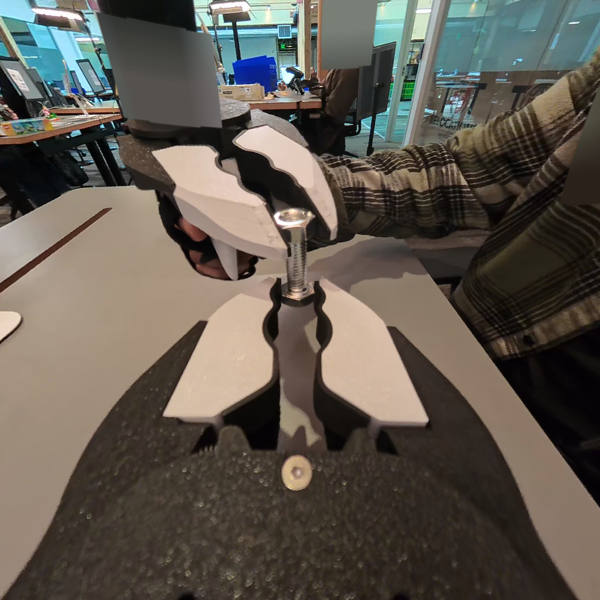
The distance of the nut at column 296, row 291 from the surface at column 20, row 381 is about 298 millimeters.
Of the surface at column 326, row 226 and the surface at column 16, row 142, nearest the camera position is the surface at column 326, row 226.
In this image, the depth of the nut at column 296, row 291 is roughly 123 millimeters.
In terms of distance to the camera, between the surface at column 96, row 82 and the surface at column 20, row 381 the larger belongs to the surface at column 96, row 82.
Seen from the camera, the surface at column 484, row 526 lies at a depth of 43 millimeters.
The direct distance between the surface at column 16, row 142 and the surface at column 326, row 226 works out to 2444 millimeters.
By my estimate, the surface at column 93, row 308 is 311 millimeters from the camera.
